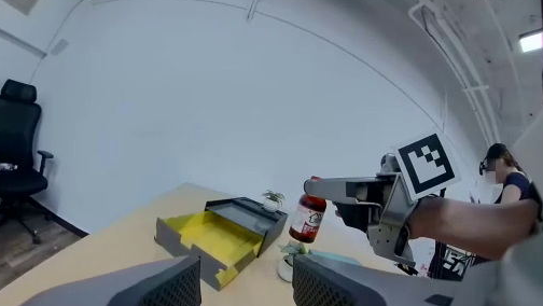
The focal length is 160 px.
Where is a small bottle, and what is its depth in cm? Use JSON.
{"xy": [308, 216], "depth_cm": 22.1}
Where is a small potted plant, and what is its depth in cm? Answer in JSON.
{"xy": [273, 202], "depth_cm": 59.1}
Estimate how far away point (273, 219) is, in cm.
53.9
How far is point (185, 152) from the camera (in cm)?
102.6
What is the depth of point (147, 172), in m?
1.01
